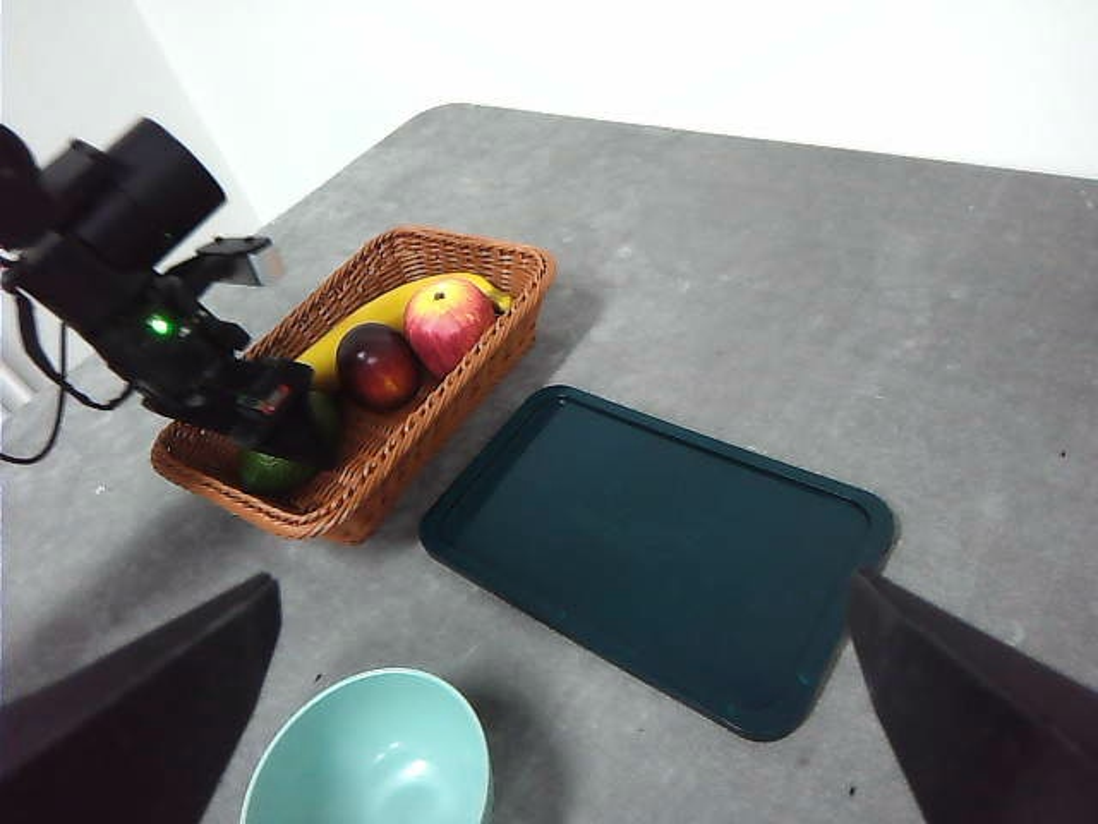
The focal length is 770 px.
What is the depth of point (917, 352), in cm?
54.9
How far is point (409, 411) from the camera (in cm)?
60.1
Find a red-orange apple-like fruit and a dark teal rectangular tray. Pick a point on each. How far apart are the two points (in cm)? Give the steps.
Red-orange apple-like fruit: pixel (448, 320), depth ≈ 57.8 cm
Dark teal rectangular tray: pixel (661, 550), depth ≈ 47.6 cm
Gap across the image ≈ 21.2 cm
Depth gap = 57.8 - 47.6 = 10.2 cm
Straight-line distance = √(gap across the image² + depth gap²) = √(21.2² + 10.2²) = 23.5 cm
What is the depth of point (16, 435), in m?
0.716
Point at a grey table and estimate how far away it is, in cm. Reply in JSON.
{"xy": [772, 277], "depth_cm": 64.2}
